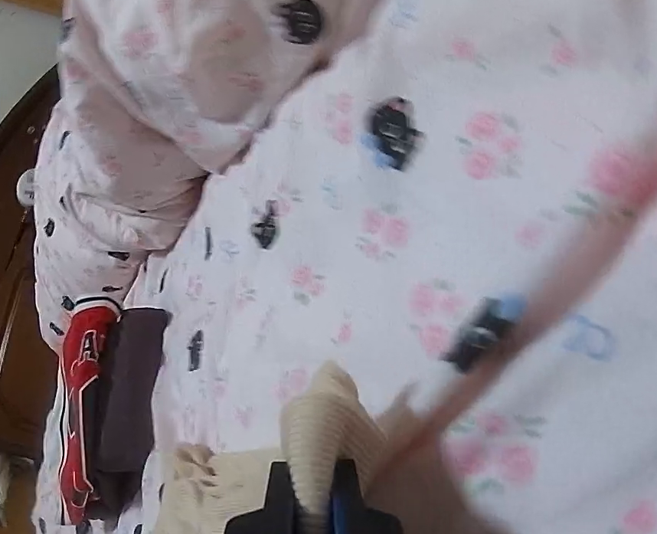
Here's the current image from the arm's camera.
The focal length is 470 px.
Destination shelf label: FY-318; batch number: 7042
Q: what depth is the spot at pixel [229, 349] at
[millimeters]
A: 298mm.
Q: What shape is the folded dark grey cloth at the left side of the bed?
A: Roughly rectangular
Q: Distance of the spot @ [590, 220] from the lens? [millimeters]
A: 101mm.
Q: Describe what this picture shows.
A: A black gripper holds a ribbed cream-coloured cloth over a bed with patterned bedding, with folded red and dark grey fabric items off to the left.
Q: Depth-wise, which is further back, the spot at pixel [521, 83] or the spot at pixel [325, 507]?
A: The spot at pixel [521, 83].
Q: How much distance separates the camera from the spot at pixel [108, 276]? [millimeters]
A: 691mm.
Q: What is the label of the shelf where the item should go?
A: The item should go to the shelf labelled FY-318.
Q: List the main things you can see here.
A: Patterned bedding, cream ribbed cloth, red item with lettering, dark grey folded cloth, black gripper
